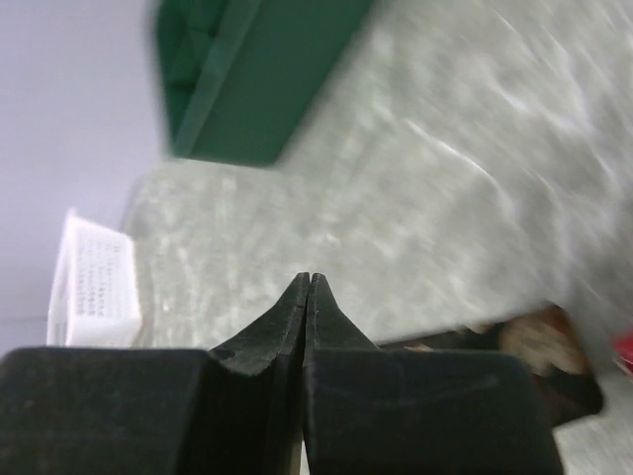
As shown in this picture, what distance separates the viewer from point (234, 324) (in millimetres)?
369

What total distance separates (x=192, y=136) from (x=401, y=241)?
16.0cm

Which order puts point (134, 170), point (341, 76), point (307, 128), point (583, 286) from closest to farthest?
point (583, 286) < point (341, 76) < point (307, 128) < point (134, 170)

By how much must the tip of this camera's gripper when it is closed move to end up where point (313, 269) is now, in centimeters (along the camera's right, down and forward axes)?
(-0.3, 0.6, 13.1)

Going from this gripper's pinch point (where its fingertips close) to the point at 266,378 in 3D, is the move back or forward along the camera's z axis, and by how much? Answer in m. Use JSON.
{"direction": "back", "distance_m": 0.103}

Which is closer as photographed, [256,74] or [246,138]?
[256,74]

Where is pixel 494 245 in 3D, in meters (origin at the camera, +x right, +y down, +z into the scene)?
(0.077, 0.005, 0.176)

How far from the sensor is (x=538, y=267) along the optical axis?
160 millimetres

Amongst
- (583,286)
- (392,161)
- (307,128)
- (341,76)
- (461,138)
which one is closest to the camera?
(583,286)

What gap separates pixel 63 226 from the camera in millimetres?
738

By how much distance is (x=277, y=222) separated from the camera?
1.066ft

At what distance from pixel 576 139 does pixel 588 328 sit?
0.07 metres

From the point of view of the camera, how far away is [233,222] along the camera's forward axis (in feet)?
1.29

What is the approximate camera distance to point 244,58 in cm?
23.8

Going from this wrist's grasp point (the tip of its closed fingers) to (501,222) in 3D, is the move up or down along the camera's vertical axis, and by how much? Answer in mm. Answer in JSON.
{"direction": "up", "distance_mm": 24}

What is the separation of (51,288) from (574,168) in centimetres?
102.0

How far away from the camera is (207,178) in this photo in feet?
1.51

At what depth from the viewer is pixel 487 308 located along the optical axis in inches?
6.91

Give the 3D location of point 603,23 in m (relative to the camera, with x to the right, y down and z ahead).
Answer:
(0.109, -0.082, 0.149)

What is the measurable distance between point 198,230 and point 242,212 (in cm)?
11.5

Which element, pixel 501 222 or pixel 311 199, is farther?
pixel 311 199

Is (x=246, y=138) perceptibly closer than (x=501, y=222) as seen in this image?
No

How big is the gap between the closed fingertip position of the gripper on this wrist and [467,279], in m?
0.08

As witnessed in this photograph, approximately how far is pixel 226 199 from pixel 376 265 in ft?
0.75

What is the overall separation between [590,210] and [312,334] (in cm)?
12.5

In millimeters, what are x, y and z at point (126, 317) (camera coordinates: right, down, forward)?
(-308, 127, 600)

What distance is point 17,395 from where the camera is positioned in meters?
0.03
